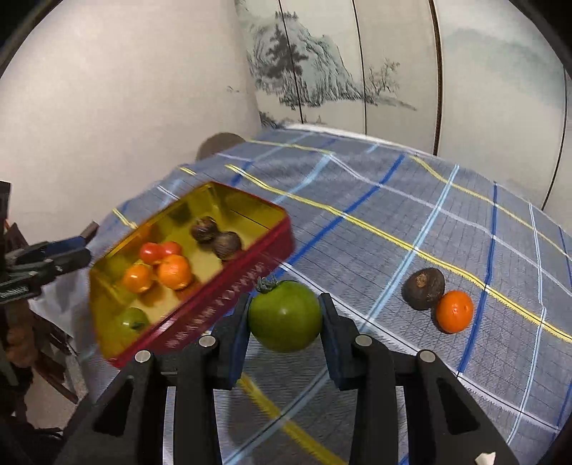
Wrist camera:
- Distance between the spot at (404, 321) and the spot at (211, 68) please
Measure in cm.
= 188.1
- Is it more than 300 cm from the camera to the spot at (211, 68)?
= No
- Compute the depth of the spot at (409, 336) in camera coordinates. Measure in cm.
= 15.5
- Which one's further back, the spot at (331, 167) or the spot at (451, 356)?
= spot at (331, 167)
